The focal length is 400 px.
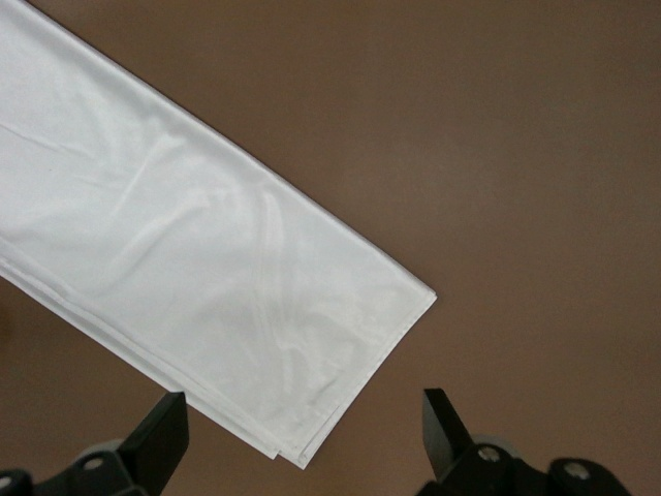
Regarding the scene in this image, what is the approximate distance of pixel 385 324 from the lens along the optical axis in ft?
1.927

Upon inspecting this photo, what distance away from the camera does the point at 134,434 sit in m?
0.118

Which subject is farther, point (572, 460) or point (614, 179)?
point (614, 179)

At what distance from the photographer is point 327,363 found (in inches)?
23.42

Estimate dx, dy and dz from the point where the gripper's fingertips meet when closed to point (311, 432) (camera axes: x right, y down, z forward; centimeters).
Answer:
(-2.2, 21.7, 44.0)

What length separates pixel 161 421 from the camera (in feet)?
0.413

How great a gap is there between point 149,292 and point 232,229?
159 millimetres

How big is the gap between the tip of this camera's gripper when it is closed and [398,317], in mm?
437

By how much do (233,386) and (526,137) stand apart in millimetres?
561

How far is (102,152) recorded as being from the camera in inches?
22.78

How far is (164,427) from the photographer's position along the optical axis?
0.419 ft

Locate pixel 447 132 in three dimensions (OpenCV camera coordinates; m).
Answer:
(0.163, -0.166, 0.567)

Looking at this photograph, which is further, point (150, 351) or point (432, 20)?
point (150, 351)

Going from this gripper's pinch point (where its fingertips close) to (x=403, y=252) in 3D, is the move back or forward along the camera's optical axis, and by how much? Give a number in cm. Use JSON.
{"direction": "forward", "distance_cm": 41.8}

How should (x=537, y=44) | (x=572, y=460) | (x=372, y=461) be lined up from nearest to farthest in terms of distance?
(x=572, y=460), (x=537, y=44), (x=372, y=461)

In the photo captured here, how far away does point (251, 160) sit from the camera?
572 mm

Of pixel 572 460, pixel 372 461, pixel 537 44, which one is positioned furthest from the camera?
pixel 372 461

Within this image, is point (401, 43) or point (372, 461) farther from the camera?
point (372, 461)

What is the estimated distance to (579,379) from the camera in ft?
1.936

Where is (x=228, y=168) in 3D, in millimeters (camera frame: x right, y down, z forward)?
(-150, -116, 575)

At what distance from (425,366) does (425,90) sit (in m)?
0.400

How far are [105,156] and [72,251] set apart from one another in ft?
0.493

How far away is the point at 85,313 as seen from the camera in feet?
1.945

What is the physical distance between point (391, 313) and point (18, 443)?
0.612 m

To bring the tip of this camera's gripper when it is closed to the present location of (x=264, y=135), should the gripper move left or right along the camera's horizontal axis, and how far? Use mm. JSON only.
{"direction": "left", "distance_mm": 87}

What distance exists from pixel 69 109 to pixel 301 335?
470 mm

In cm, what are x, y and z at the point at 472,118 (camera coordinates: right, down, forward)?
(19.8, -18.6, 56.4)
